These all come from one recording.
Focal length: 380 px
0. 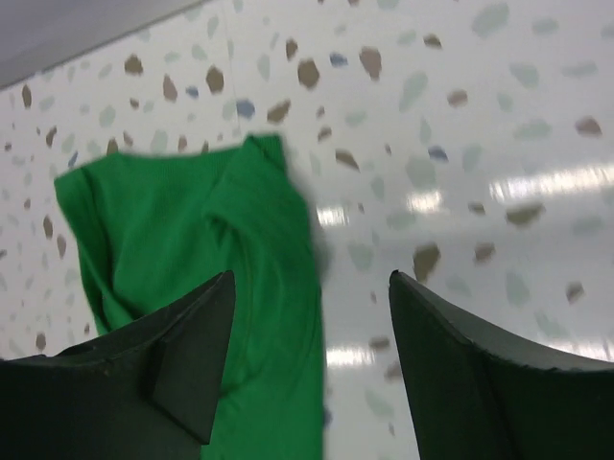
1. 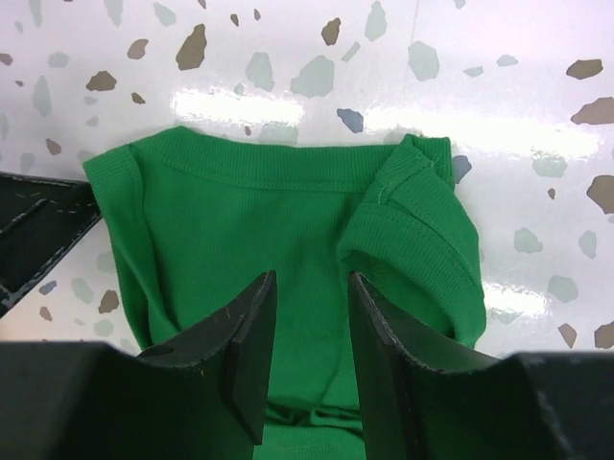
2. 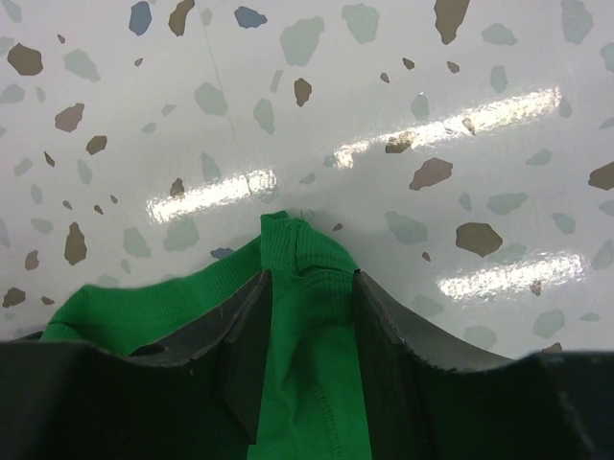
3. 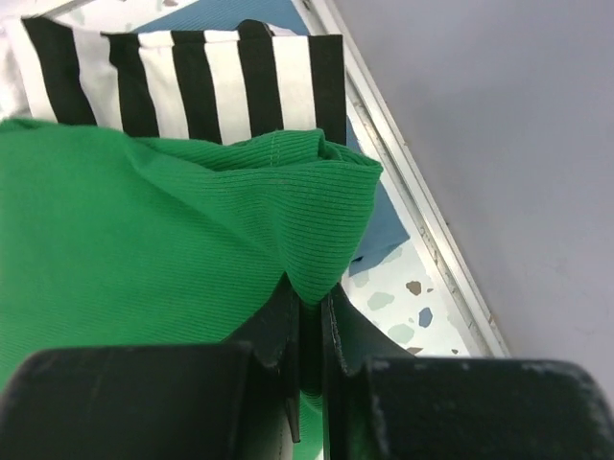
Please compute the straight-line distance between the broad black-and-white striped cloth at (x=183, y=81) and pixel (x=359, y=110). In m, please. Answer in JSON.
{"estimate_m": 0.143}

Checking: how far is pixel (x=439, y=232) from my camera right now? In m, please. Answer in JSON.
{"estimate_m": 0.310}

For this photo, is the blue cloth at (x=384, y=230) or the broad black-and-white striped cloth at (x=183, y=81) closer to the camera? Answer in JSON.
{"estimate": "broad black-and-white striped cloth"}

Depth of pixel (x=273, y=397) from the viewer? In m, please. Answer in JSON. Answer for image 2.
{"estimate_m": 0.178}

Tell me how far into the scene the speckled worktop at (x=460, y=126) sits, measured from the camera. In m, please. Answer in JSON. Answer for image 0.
{"estimate_m": 0.211}

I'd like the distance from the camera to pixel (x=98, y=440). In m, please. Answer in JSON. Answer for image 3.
{"estimate_m": 0.029}

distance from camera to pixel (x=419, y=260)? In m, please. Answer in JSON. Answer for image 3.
{"estimate_m": 0.297}

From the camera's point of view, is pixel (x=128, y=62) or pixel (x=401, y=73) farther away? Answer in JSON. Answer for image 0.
{"estimate": "pixel (x=128, y=62)"}

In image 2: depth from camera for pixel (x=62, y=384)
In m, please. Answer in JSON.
{"estimate_m": 0.032}

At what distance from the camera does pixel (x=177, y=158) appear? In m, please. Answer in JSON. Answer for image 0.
{"estimate_m": 0.281}

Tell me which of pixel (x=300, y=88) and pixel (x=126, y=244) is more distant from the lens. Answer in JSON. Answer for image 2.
{"estimate": "pixel (x=126, y=244)"}

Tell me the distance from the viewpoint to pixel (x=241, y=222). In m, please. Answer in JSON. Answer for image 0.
{"estimate_m": 0.247}

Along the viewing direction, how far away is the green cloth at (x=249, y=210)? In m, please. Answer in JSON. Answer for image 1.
{"estimate_m": 0.198}

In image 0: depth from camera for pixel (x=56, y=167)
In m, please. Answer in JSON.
{"estimate_m": 0.330}

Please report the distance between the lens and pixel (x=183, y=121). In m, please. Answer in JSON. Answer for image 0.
{"estimate_m": 0.278}

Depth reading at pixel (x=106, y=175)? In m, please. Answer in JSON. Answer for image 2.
{"estimate_m": 0.203}

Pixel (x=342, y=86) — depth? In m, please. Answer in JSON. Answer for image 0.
{"estimate_m": 0.233}

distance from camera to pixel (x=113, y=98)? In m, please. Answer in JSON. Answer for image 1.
{"estimate_m": 0.210}

